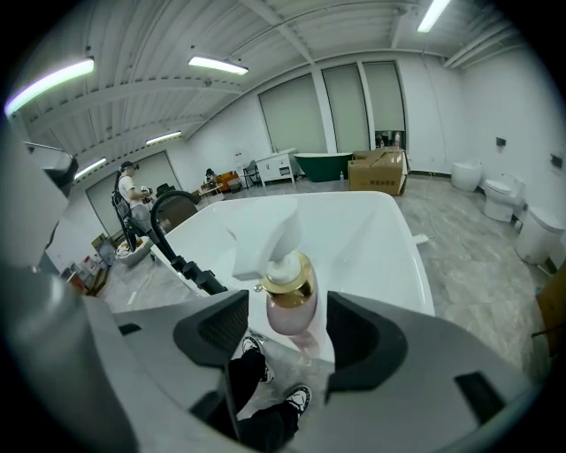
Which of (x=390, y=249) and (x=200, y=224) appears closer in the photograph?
(x=390, y=249)

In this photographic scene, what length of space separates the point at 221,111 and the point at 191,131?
5.692 ft

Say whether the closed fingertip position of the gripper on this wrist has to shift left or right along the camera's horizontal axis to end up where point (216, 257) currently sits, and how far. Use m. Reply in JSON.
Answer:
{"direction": "left", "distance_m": 0.650}

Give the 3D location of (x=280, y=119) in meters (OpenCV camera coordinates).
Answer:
(-0.157, -2.824, 2.953)

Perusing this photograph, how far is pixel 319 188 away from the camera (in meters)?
2.521

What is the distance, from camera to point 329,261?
0.856m

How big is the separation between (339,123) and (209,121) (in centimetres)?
426.1

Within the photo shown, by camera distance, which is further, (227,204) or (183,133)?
(183,133)

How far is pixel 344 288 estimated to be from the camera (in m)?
0.686

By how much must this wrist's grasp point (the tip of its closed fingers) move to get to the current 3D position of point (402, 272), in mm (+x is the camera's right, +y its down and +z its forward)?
(322, 73, 177)

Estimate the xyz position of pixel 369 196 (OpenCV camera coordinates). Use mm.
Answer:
(439, -157, 637)

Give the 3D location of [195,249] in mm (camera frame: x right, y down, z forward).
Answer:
(-788, 197, 1020)

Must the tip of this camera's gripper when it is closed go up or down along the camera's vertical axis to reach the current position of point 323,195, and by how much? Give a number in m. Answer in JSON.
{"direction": "up", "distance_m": 0.230}

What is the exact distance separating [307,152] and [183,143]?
5.273 m

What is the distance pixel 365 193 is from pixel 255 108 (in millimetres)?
4051

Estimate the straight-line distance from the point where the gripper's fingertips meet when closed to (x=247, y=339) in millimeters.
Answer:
778

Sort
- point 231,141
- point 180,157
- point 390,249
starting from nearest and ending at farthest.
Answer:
point 390,249, point 231,141, point 180,157

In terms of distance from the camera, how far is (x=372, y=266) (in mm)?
534

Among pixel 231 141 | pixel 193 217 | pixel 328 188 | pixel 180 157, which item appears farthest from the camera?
pixel 180 157

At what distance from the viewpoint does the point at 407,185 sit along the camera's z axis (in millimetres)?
1818

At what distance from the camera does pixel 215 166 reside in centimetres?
459.9

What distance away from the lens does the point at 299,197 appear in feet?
2.691

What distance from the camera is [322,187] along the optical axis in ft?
8.233

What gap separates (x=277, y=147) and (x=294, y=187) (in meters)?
1.508

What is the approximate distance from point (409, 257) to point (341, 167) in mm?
2614

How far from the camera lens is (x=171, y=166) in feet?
13.856

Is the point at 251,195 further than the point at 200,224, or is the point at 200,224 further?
the point at 251,195
